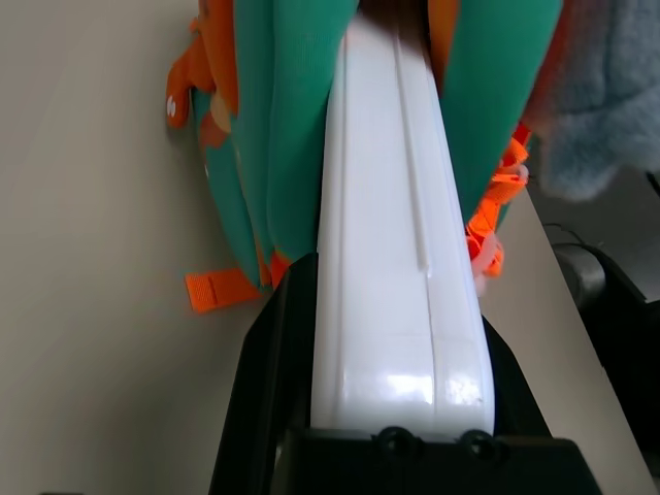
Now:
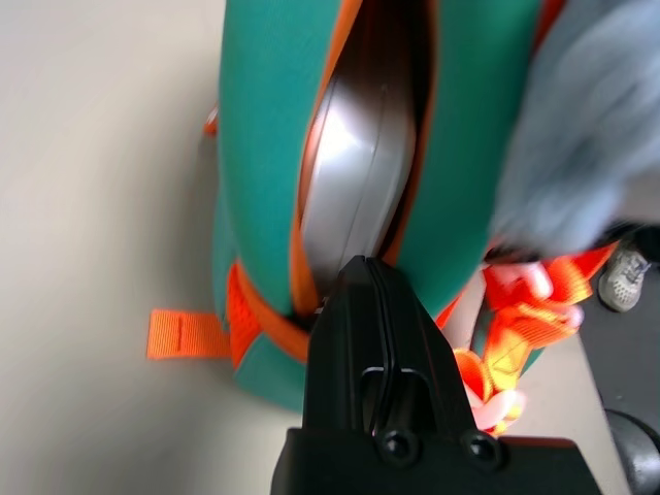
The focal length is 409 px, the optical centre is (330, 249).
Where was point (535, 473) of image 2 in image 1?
on the gripper
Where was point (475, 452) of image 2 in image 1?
on the gripper
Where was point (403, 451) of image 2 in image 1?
on the gripper
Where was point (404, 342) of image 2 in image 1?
on the gripper
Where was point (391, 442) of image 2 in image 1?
on the gripper
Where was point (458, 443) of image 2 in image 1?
on the gripper
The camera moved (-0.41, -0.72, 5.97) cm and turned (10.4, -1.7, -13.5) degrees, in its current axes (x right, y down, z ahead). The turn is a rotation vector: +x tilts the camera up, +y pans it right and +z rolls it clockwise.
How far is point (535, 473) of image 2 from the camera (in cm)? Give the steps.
Match in image 1: it moves with the camera, so can't triangulate
Depth ≈ 6.1 cm
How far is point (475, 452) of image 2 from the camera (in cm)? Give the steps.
Match in image 1: it moves with the camera, so can't triangulate
Depth ≈ 6.3 cm
